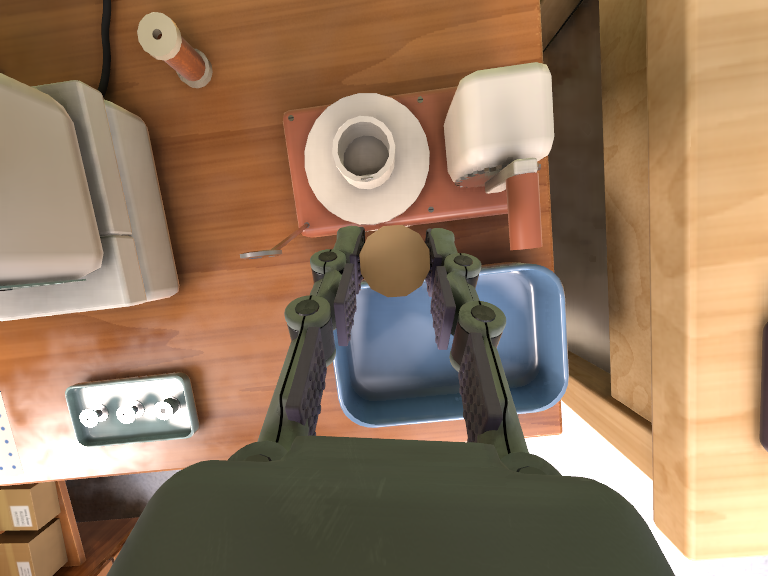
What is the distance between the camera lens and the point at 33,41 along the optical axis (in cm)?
27.9

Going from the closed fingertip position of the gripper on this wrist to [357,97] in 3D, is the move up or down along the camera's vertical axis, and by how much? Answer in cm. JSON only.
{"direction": "up", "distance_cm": 14.4}

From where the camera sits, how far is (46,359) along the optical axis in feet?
1.041

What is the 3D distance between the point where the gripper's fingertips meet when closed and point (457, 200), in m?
0.146

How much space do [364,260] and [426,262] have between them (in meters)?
0.025

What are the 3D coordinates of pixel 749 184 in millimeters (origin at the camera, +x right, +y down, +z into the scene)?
(237, -67, 192)

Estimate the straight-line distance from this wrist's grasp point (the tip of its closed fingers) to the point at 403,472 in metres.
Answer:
0.100

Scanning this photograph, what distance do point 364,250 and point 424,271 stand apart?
0.085ft

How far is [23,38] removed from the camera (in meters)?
0.279

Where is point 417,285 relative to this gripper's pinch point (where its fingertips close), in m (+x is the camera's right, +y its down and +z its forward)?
(0.009, 0.009, -0.018)

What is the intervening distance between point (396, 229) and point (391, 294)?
2.6 cm

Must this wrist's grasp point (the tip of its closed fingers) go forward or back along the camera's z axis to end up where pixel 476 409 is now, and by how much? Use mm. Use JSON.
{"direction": "back", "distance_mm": 61}

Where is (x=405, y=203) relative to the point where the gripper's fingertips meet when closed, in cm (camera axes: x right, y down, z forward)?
(1.3, -6.0, 10.8)

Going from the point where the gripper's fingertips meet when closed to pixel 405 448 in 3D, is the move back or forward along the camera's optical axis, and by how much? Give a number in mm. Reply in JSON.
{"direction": "back", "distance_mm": 86}

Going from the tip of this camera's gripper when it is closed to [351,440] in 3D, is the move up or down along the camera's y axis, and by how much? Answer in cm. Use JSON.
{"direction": "down", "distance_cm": 3.9}

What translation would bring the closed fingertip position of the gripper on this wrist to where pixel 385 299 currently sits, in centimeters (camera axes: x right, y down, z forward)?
(-0.3, 2.2, 15.4)

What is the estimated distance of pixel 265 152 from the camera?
0.935ft

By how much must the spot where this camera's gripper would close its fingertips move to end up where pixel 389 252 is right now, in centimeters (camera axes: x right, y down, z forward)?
(-0.3, -0.4, -2.0)

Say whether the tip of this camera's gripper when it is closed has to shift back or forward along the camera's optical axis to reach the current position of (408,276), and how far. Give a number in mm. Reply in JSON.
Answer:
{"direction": "back", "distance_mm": 18}

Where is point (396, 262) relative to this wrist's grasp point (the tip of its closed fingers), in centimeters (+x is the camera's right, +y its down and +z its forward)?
(0.0, 0.0, -1.9)
